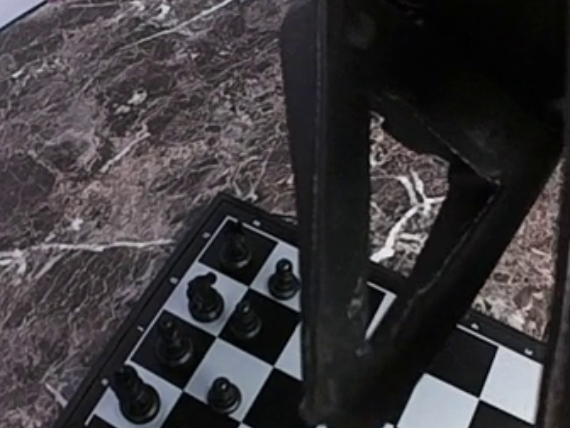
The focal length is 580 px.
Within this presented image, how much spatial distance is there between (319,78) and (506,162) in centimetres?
4.7

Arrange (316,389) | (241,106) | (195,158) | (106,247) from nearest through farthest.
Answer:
(316,389), (106,247), (195,158), (241,106)

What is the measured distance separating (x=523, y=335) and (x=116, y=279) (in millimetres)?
223

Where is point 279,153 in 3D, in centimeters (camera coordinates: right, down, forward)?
(-0.4, -3.8, 37.0)

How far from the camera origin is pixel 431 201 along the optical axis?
1.153ft

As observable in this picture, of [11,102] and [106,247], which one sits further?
[11,102]

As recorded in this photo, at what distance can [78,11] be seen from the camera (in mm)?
464

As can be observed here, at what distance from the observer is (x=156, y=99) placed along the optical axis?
1.306 ft

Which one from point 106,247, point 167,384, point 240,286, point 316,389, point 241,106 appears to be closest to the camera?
point 316,389

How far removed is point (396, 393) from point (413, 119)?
0.052 meters

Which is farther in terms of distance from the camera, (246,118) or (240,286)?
(246,118)

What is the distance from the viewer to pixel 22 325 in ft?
0.976

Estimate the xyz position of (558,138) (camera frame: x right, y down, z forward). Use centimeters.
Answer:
(6.3, -1.9, 12.5)

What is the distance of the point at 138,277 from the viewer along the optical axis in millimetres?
316

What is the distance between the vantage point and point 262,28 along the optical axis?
44.8 cm

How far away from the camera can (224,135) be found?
379 millimetres

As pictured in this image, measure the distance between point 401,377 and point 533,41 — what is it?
0.071m

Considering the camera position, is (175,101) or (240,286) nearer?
(240,286)

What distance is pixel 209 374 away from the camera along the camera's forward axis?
26.7 cm

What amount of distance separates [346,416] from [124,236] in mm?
257

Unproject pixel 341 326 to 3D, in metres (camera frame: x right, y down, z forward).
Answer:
(0.010, 0.019, 0.098)

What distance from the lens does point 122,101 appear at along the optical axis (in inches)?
15.62

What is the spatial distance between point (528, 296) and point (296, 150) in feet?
0.848
